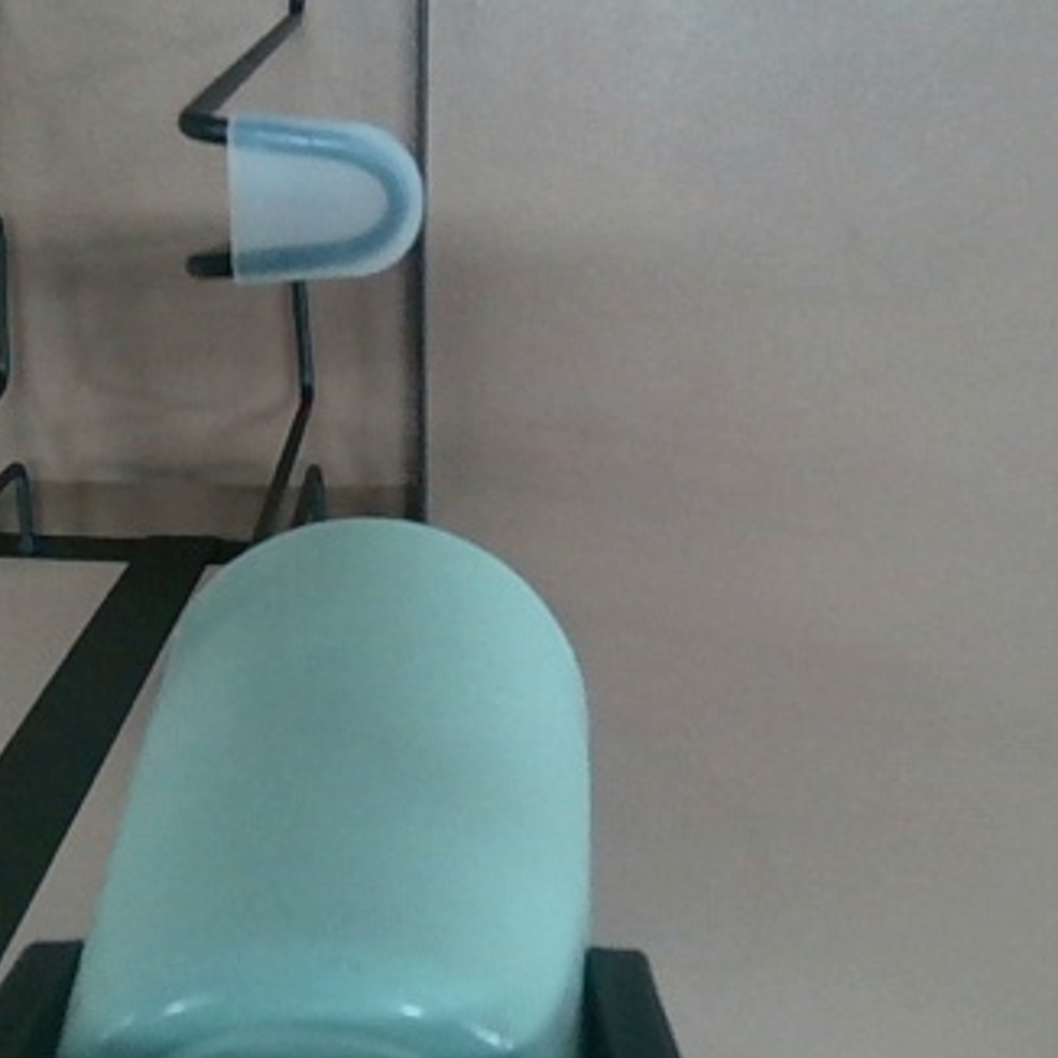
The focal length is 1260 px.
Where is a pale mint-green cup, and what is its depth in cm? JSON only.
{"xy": [339, 887], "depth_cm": 12.7}
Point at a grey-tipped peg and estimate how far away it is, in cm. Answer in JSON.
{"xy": [313, 196], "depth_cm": 16.2}
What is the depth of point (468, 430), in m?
0.326
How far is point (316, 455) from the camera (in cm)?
33.0
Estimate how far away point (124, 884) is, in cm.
14.1
